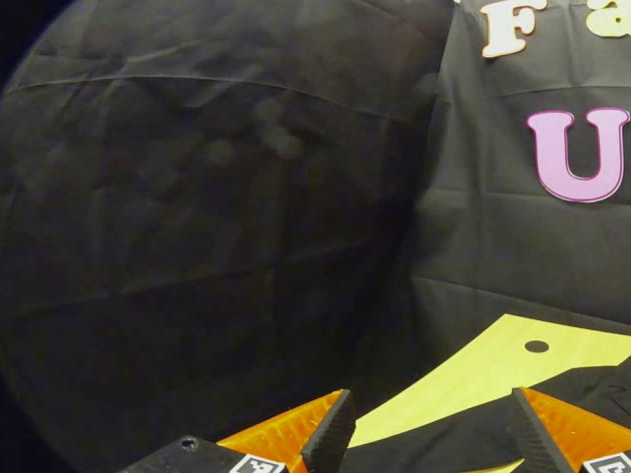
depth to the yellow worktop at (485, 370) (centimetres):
44.1
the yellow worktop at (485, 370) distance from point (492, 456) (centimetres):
21.6
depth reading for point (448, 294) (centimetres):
97.4
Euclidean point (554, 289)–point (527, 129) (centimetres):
55.5
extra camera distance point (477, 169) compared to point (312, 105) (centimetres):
24.7
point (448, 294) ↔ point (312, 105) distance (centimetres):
79.1
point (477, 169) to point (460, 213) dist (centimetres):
17.5
